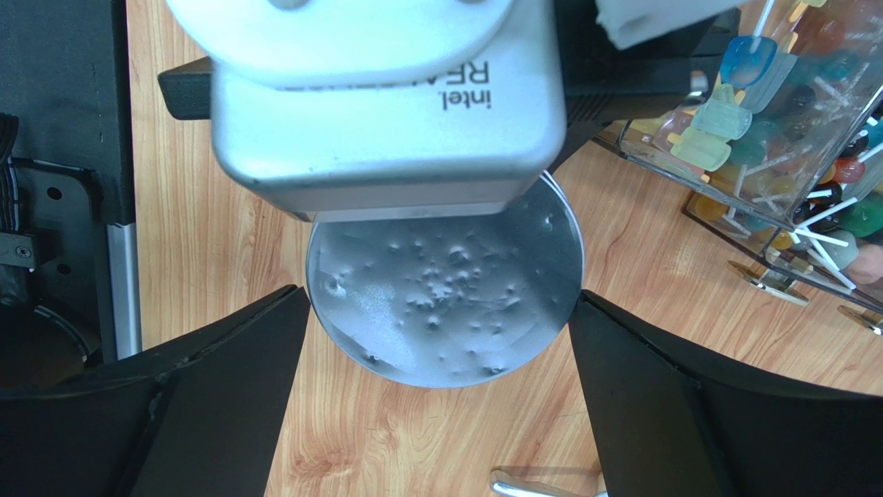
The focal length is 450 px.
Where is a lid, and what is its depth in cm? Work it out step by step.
Location: (445, 295)
Edges: (320, 321), (583, 263)
Apparent size = sqrt((583 - 320)^2 + (321 - 263)^2) = 269 px
Actual size: about 8.1 cm
Depth = focal length * actual size / apparent size = 450 * 8.1 / 269 = 13.6 cm
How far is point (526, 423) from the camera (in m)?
0.30
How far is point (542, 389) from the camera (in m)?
0.29
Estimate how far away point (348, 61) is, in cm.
4.6
